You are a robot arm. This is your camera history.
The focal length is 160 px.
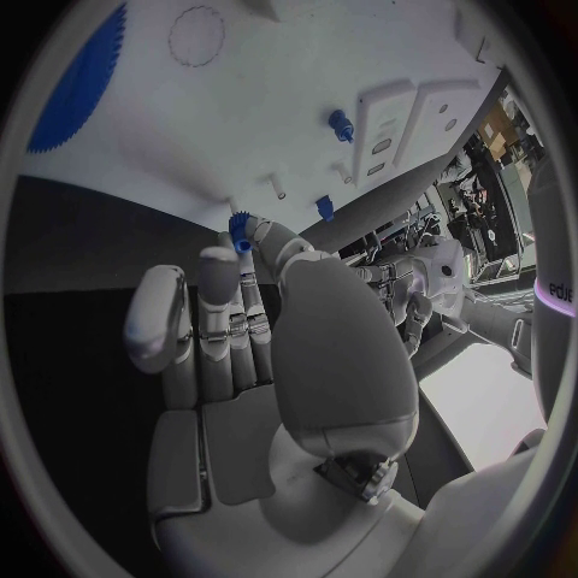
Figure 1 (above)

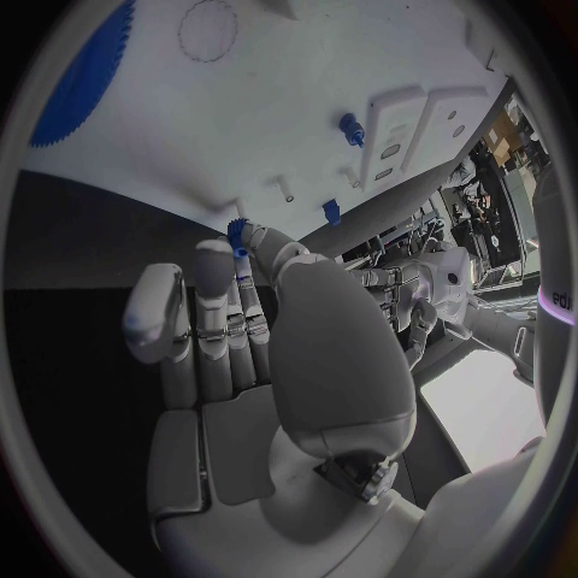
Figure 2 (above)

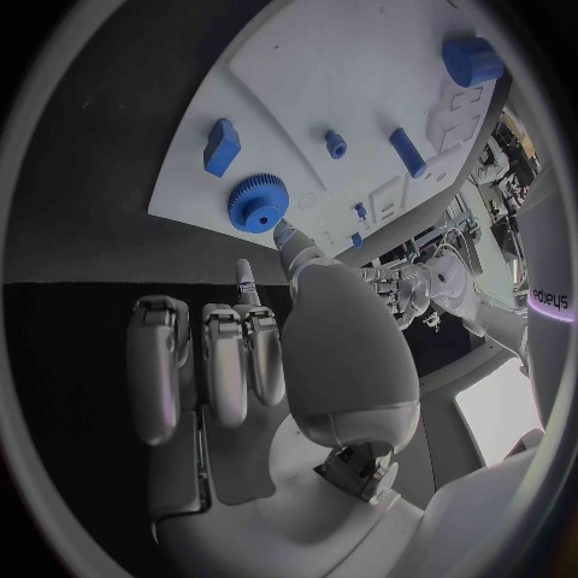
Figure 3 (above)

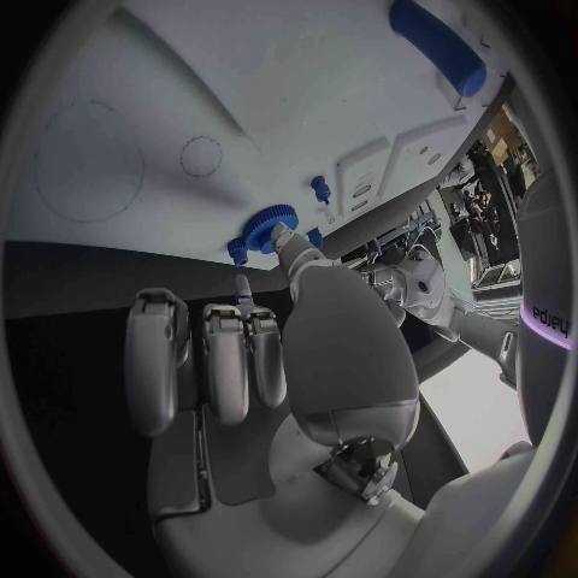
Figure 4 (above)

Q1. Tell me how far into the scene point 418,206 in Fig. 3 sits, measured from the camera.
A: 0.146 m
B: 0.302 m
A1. B

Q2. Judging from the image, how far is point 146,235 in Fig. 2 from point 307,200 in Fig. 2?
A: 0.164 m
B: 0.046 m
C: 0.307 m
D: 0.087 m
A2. A

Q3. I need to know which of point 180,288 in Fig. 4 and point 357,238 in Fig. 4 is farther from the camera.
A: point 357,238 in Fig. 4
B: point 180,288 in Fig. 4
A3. A

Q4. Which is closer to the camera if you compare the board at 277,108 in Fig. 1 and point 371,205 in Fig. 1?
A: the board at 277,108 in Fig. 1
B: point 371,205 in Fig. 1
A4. A

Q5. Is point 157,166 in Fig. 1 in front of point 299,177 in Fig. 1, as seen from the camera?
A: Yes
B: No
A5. A

